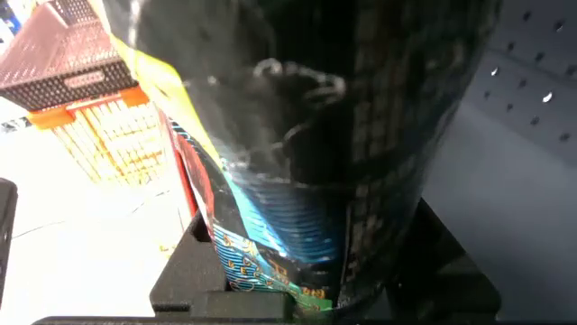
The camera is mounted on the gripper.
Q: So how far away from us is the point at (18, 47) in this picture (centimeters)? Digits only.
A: 68.9
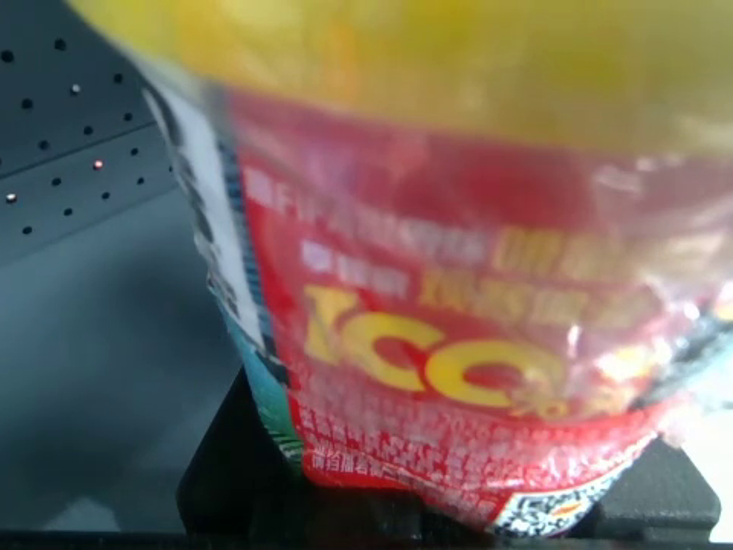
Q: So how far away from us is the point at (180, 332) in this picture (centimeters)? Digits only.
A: 29.7
